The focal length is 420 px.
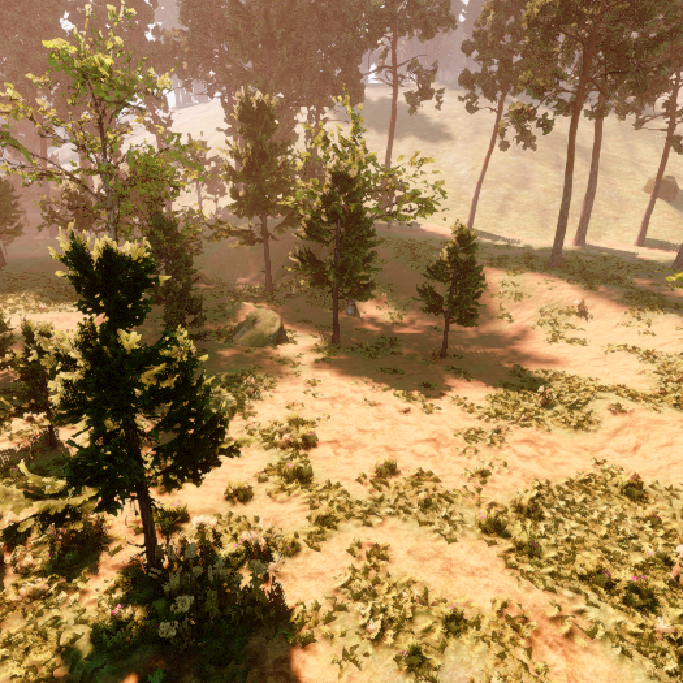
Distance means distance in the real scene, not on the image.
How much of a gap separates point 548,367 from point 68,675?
1874 cm

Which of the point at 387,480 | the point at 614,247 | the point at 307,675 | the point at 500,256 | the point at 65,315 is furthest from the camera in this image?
the point at 614,247

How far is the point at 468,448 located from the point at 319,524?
17.7 ft

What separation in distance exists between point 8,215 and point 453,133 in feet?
222

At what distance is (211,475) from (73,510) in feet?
14.7

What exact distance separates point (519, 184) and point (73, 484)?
2472 inches

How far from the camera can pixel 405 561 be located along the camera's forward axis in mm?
8162

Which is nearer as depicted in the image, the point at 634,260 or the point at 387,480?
the point at 387,480

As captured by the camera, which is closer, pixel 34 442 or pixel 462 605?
pixel 462 605

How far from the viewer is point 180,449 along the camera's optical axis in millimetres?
6949

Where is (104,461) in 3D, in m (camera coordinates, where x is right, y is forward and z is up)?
(-3.21, 5.62, -1.63)

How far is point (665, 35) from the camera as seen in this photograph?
78.1ft

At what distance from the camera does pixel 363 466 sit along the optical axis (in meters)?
11.3

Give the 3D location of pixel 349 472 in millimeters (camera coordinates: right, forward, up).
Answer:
(211, 11031, -3502)

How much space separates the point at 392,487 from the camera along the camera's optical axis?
10350mm

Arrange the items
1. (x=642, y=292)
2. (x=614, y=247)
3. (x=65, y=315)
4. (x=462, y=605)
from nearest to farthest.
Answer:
(x=462, y=605), (x=65, y=315), (x=642, y=292), (x=614, y=247)

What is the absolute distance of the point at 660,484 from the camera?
10733 millimetres

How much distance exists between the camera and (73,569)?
786 cm

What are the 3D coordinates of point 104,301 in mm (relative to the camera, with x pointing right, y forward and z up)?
(-3304, 5815, 559)

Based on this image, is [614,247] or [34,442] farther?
[614,247]

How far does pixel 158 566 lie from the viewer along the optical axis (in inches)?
302

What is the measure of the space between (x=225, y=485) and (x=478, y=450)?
23.4 ft

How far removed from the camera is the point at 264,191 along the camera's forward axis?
2802cm
